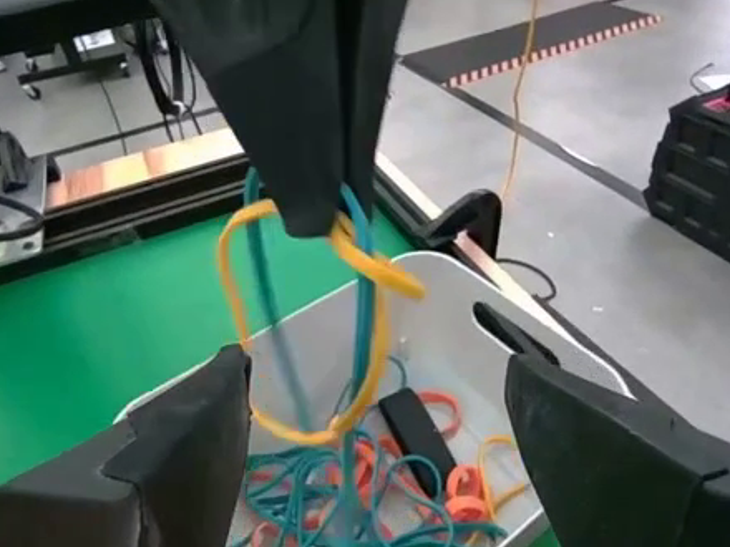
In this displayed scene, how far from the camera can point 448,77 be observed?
2.827 m

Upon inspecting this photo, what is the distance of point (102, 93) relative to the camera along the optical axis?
9.521 ft

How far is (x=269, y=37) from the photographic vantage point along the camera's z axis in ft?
0.328

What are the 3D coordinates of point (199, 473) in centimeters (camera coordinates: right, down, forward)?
(-2.3, 2.8, 7.4)

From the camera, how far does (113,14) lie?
669 mm

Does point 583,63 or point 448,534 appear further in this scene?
point 583,63

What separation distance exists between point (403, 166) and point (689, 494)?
2.192m

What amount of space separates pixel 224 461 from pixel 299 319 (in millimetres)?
203

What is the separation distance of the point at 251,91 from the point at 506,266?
1.668 meters

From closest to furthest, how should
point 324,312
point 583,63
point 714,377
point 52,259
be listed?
point 324,312 < point 52,259 < point 714,377 < point 583,63

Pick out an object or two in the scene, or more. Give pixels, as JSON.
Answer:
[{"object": "teal-blue rubber band", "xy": [266, 292]}]

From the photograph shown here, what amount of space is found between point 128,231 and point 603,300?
1.422 m

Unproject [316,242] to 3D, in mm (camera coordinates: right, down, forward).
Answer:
(-41, -25, 445)

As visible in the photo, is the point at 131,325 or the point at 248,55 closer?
the point at 248,55

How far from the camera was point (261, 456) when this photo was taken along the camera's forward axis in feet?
0.959

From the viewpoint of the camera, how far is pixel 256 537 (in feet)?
0.853

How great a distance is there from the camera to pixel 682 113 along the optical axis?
162.2 centimetres

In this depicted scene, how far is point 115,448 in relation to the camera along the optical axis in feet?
0.205
